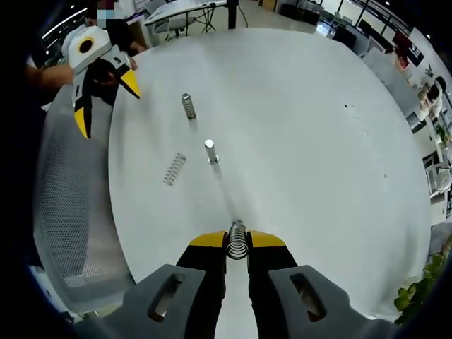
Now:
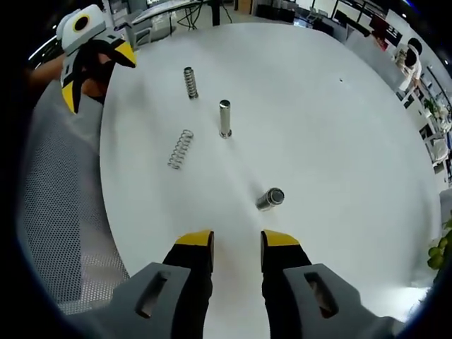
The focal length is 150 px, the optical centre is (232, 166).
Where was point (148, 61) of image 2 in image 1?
[158, 65]
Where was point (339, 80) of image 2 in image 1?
[344, 105]
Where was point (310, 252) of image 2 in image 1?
hidden
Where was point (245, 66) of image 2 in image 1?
[248, 84]
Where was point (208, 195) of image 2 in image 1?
[192, 211]
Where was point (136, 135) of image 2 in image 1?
[140, 148]
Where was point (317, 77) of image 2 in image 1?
[321, 100]
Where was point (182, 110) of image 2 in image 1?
[181, 130]
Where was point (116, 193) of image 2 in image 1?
[121, 196]
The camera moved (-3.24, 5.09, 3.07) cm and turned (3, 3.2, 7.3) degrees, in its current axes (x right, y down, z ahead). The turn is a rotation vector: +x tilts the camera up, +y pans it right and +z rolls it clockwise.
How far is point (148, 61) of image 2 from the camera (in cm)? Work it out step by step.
In image 1: (158, 65)
Lens distortion: too large to triangulate
Estimated depth ≈ 29.7 cm
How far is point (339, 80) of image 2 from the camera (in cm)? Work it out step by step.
In image 1: (344, 105)
Lens distortion: too large to triangulate
Estimated depth ≈ 28.4 cm
